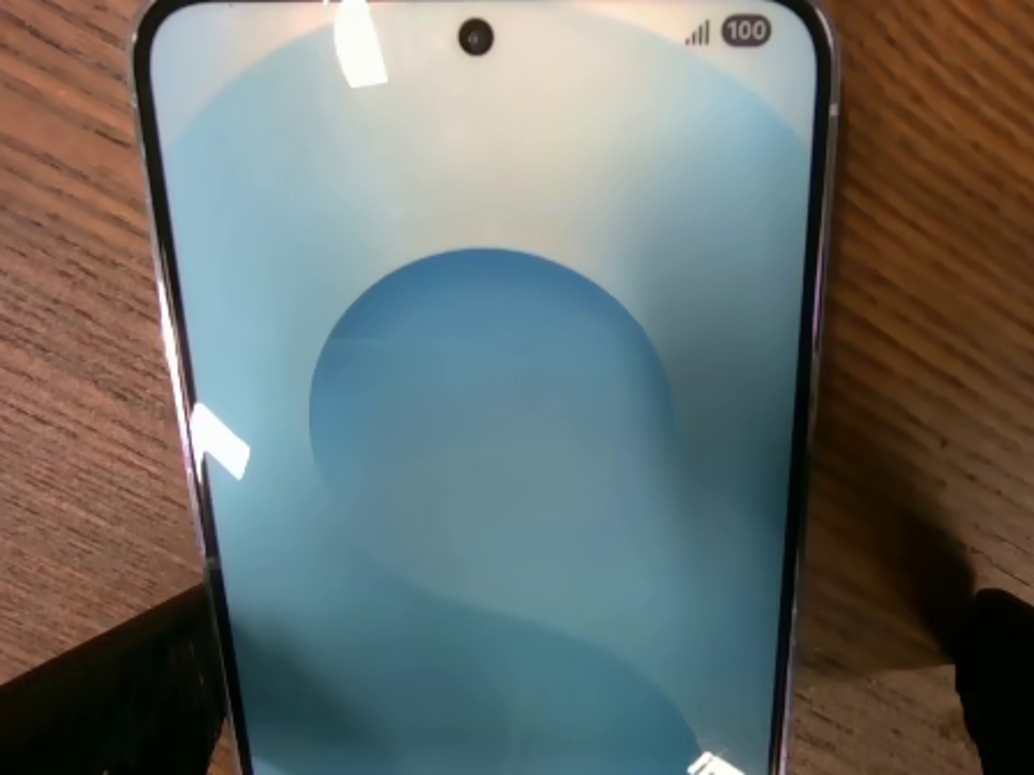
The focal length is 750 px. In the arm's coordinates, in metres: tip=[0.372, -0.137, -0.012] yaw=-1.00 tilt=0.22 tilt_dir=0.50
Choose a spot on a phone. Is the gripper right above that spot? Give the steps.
Phone: pixel (495, 407)
Where the gripper would land: (603, 625)
Offset right in the picture ≈ -0.012 m
Offset up in the picture ≈ 0.031 m
Picture right, in the arm's axes = (cos(yaw), sin(yaw)) = (cos(-1.00), sin(-1.00)) = (0.540, -0.841)
Picture up, in the arm's axes = (-sin(yaw), cos(yaw)) = (0.841, 0.540)
Move = offset right × picture right + offset up × picture up = -0.012 × (0.540, -0.841) + 0.031 × (0.841, 0.540) = (0.020, 0.027) m
Target = tip + move = (0.372, -0.137) + (0.020, 0.027) = (0.392, -0.110) m
Distance to move = √(0.020² + 0.027²) = 0.034 m
Lined up (within 0.02 m)? 0.034 ≥ 0.02, so no
